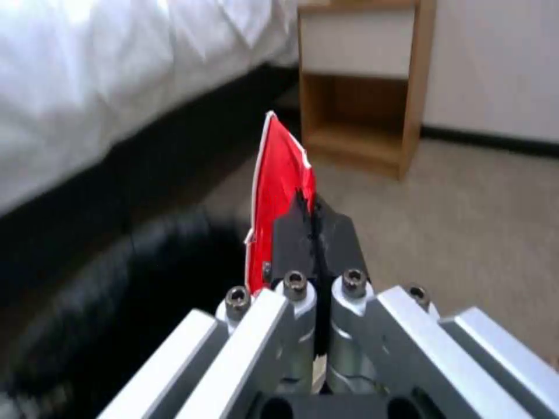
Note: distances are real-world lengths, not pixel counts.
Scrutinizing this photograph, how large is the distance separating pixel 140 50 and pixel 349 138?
2.614 ft

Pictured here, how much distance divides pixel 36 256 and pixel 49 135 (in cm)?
18.6

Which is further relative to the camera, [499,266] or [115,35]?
[499,266]

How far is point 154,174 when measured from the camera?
2.361 feet

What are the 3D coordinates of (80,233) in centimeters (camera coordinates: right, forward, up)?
(-41.6, 58.7, -3.5)

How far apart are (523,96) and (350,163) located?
0.615 meters

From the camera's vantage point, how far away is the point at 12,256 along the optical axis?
49.5 cm

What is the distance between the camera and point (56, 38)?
18.36 inches

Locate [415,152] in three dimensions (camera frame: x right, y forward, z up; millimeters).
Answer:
(543, 1140, 178)

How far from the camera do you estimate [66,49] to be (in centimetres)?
47.5

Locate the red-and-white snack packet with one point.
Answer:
(279, 191)

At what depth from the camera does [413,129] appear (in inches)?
40.01

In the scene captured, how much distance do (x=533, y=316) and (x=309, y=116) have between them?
82.4 cm

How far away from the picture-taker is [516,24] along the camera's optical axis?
0.938 metres

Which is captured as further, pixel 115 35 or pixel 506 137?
pixel 506 137

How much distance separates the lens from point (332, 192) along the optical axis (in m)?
1.004

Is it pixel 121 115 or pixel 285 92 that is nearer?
pixel 121 115

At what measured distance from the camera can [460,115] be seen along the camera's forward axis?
1.116 m
